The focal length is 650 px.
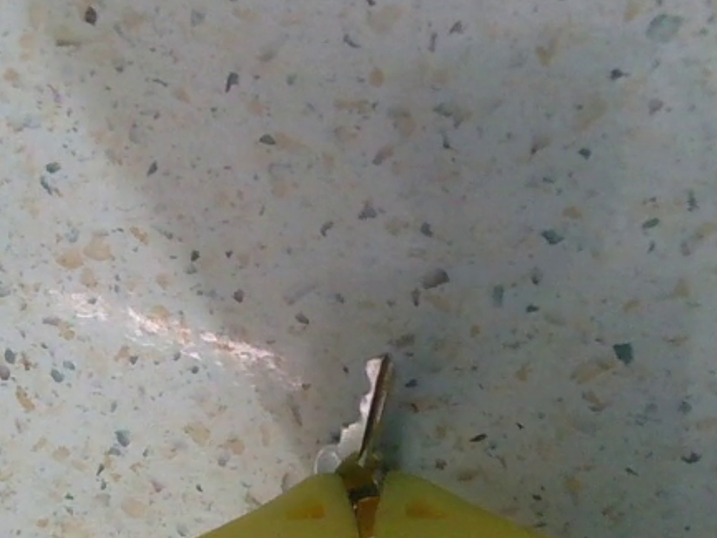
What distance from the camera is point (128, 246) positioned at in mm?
95

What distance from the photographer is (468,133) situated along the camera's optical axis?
0.269 feet

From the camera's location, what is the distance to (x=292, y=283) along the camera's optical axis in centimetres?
9.1

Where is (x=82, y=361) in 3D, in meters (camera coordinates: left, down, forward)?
(0.043, 0.014, 0.101)

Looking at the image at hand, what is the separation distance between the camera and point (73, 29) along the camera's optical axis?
8.9 centimetres

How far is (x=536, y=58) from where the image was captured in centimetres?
7.8

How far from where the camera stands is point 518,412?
0.089 metres

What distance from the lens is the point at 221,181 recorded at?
90mm

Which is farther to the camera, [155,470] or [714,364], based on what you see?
[155,470]

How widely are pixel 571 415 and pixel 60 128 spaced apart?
0.269 feet

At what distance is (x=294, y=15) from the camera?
83mm

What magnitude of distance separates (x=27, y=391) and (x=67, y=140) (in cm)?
4.1

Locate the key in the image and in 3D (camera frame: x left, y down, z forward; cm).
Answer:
[372, 414], at (-0.2, 2.1, 9.2)

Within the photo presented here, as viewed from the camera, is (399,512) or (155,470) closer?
(399,512)

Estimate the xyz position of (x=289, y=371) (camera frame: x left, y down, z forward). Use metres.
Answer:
(0.010, 0.015, 0.094)

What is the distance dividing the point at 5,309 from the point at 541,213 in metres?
0.082

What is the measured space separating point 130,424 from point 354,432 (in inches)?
1.42
